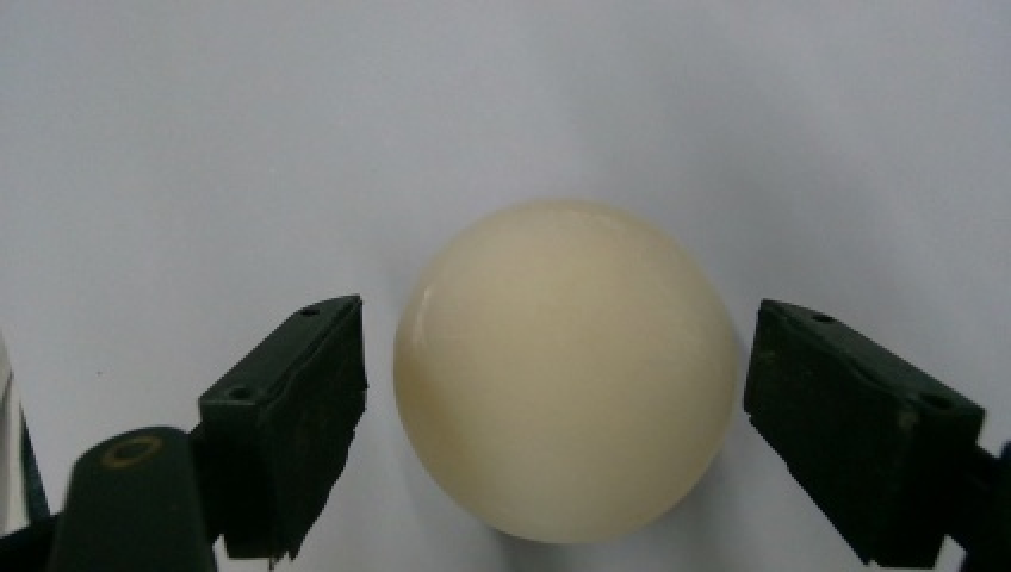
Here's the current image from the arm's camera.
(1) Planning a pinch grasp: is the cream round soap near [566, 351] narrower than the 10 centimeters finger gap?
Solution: yes
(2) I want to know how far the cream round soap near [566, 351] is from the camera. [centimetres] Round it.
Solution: About 10 centimeters.
